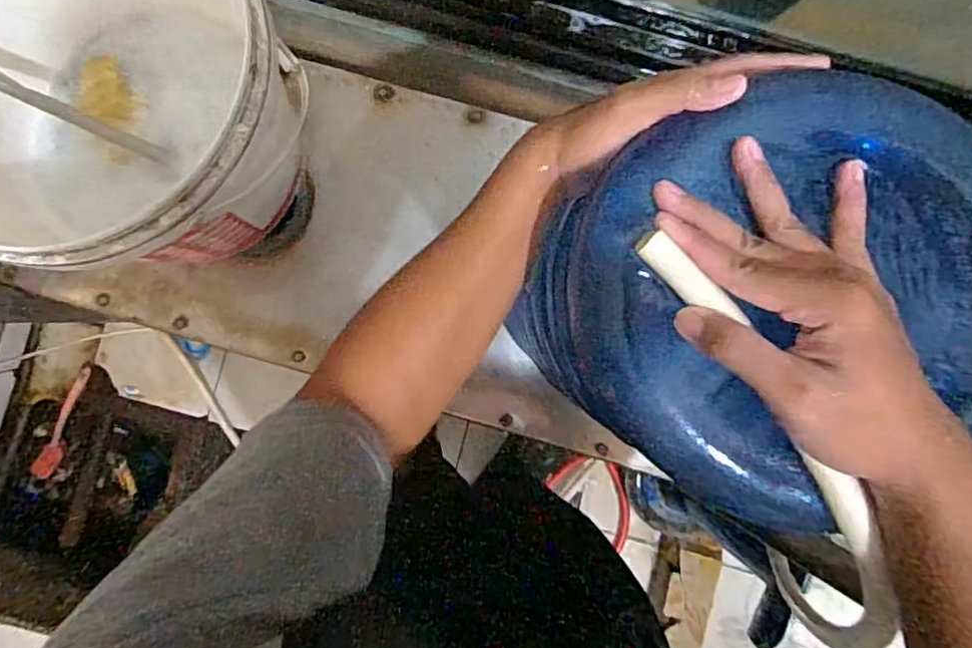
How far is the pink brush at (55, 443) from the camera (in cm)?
144.4
